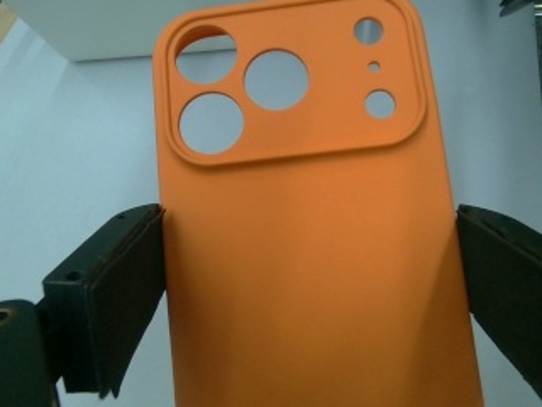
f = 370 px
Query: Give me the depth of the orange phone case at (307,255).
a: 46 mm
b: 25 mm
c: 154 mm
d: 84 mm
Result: d
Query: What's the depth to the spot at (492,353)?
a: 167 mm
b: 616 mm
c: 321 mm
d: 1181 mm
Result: a
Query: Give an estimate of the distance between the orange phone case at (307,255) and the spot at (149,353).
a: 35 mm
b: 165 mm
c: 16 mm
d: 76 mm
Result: b
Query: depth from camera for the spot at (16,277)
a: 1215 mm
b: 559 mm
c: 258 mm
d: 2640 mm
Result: c
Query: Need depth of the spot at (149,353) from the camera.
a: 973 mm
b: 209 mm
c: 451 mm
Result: b
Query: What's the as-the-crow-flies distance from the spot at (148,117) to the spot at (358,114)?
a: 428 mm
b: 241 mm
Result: b
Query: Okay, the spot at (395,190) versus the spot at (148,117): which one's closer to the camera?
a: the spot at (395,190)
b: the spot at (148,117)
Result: a
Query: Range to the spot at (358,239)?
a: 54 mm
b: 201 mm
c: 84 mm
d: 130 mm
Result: c
